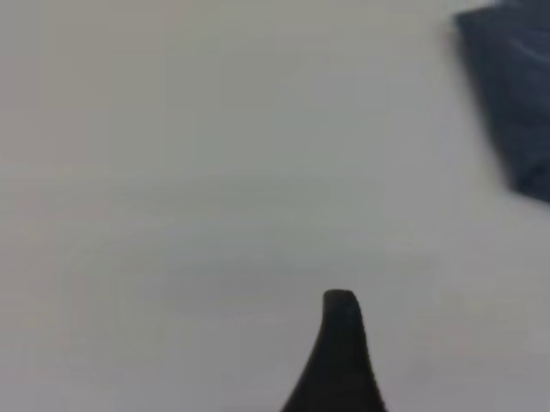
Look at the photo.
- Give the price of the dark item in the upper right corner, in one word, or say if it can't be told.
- Unknown
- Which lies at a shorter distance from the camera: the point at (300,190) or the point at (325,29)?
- the point at (300,190)
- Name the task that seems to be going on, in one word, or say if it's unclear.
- Unclear
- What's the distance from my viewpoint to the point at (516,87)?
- 52.9 cm
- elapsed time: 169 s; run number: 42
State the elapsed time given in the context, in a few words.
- 169 seconds
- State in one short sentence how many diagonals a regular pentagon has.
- A regular pentagon has five diagonals.
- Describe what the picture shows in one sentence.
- A blurry close view of a plain pale grey surface, with a dark bluish item at the upper right edge and a black pointed gripper finger at the bottom.
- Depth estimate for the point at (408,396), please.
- 39.6 cm
